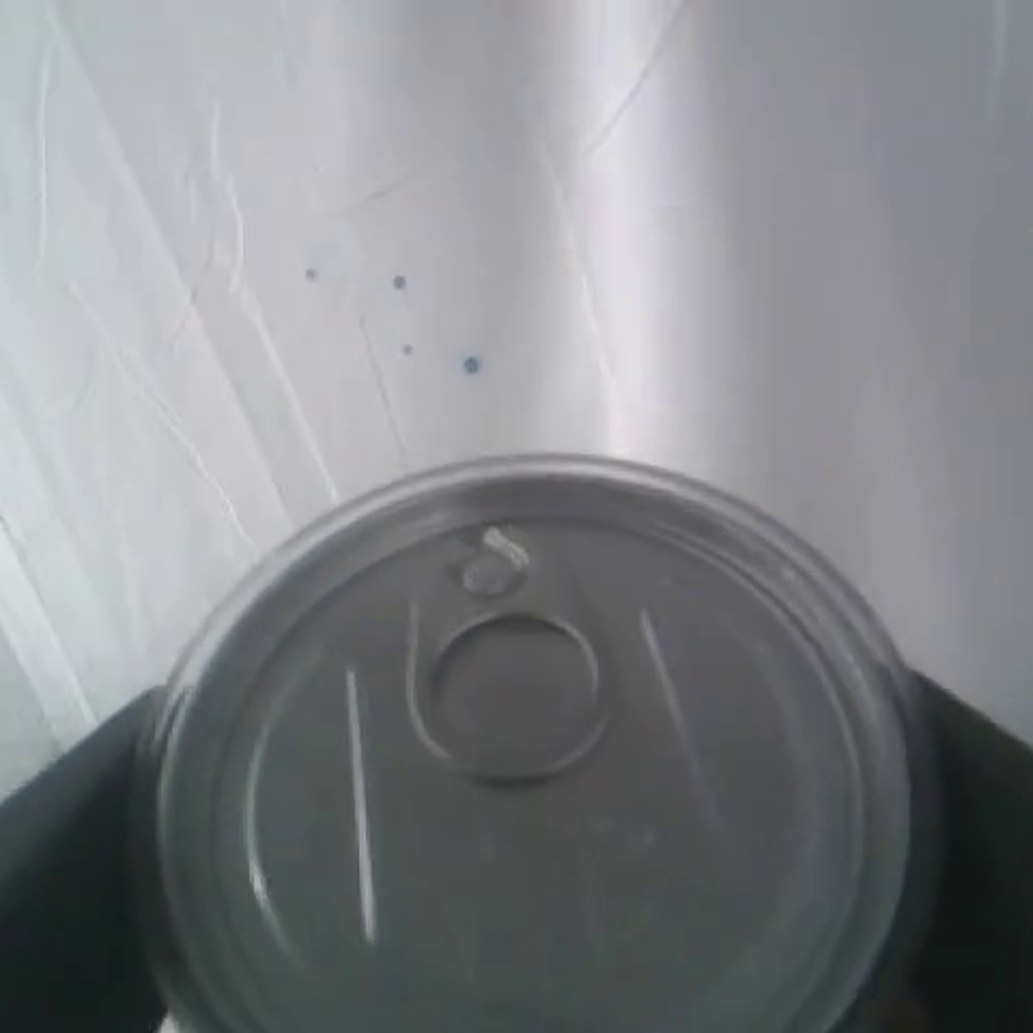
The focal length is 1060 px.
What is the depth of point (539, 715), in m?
0.109
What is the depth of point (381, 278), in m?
0.578
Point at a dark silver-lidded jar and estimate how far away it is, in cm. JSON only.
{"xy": [543, 747], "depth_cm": 10.7}
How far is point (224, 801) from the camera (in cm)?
10.4
